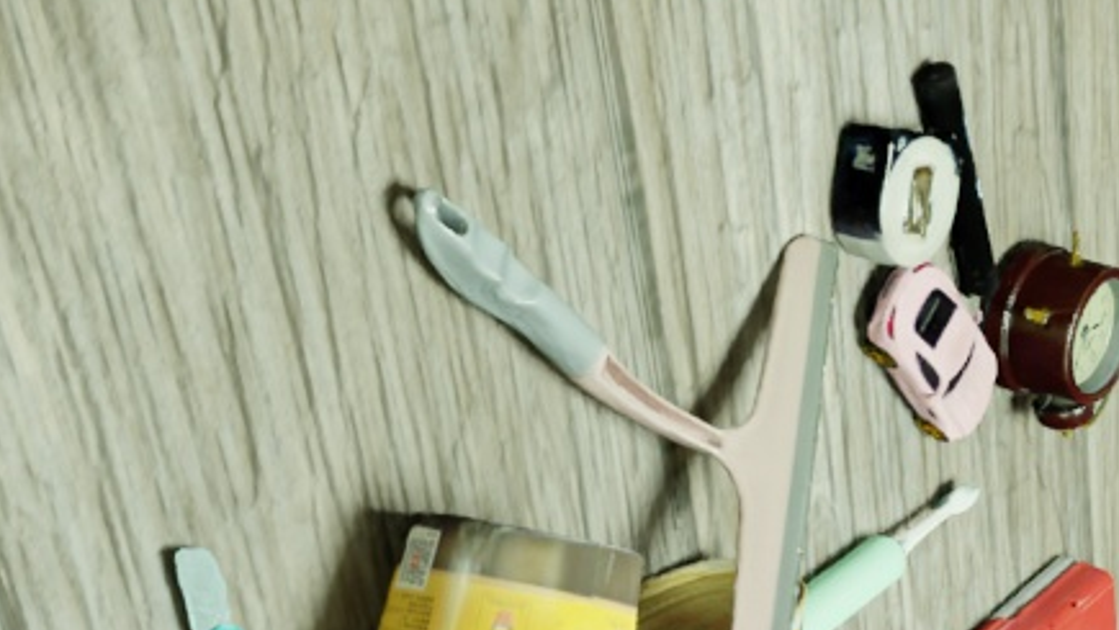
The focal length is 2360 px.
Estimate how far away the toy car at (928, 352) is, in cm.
118.9
